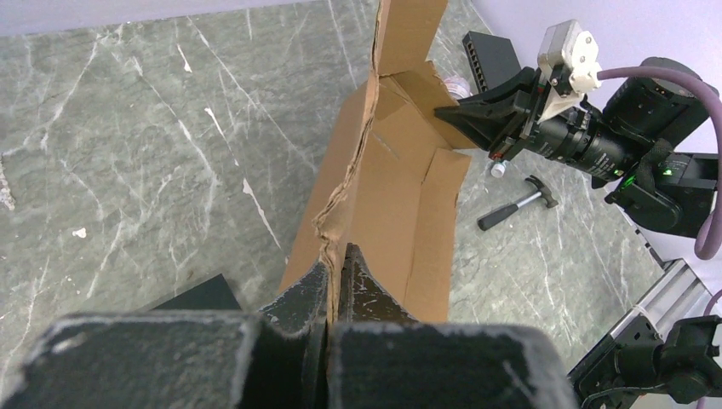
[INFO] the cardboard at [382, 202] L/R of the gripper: right
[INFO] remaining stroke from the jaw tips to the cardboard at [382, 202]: 0.216 m
